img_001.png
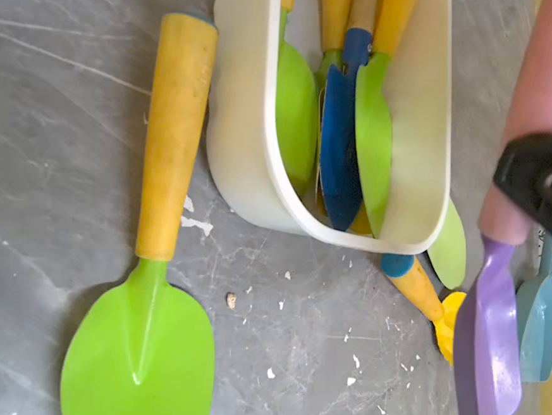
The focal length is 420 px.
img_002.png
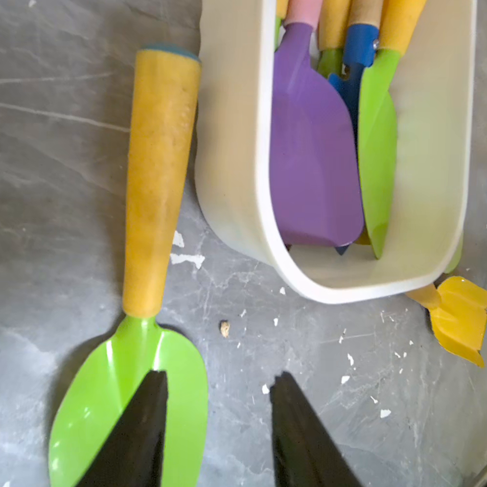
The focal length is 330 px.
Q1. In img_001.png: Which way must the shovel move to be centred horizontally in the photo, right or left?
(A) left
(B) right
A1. B

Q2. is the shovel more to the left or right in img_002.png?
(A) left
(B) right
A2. A

